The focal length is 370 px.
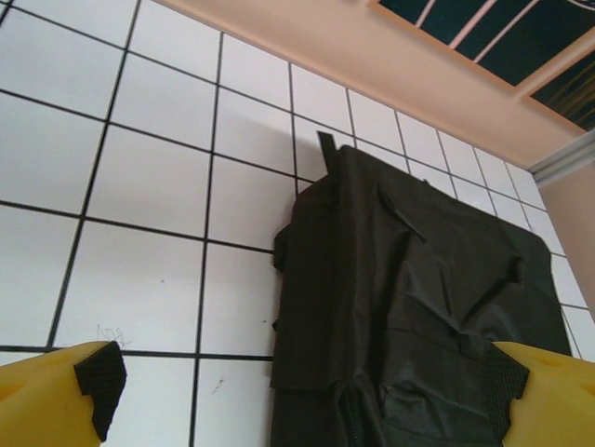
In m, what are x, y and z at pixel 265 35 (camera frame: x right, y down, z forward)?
(-0.042, -0.263, 0.508)

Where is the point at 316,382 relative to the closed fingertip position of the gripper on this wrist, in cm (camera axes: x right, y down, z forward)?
(1.3, 7.2, 15.5)

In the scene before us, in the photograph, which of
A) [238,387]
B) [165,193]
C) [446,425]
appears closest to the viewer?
[446,425]

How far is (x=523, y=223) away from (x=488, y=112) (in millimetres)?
214

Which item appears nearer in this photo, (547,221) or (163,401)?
(163,401)

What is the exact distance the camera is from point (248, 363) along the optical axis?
30.3cm

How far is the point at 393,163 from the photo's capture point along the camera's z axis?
0.539m

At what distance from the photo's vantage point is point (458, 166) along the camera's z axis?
0.638 meters

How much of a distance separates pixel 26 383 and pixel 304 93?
19.22 inches

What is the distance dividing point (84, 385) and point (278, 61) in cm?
50.1

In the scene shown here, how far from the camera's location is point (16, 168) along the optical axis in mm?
279

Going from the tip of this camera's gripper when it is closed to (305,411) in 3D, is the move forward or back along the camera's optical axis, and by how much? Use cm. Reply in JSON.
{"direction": "forward", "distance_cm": 15.9}

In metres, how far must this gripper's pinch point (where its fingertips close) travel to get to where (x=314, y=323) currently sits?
0.185

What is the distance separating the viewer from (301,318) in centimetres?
28.5

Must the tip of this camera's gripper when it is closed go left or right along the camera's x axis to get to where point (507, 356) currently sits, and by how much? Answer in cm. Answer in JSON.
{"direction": "right", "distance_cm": 4.7}

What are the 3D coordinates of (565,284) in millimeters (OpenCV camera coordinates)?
(479, 104, 645)

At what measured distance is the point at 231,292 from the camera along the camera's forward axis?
323 mm

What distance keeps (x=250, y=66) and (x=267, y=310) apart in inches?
12.39

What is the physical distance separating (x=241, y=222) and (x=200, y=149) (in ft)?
0.286

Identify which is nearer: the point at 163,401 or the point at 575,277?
the point at 163,401

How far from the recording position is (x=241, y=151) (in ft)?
1.317

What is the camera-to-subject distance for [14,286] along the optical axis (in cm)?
24.6

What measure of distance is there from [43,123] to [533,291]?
0.492 m

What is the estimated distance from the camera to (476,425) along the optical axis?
0.902 ft

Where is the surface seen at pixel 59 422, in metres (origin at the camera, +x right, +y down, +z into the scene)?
(-0.046, 0.038, 0.071)

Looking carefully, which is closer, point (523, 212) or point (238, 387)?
point (238, 387)

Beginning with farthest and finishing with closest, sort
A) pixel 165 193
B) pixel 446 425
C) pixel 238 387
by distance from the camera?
pixel 165 193 → pixel 238 387 → pixel 446 425
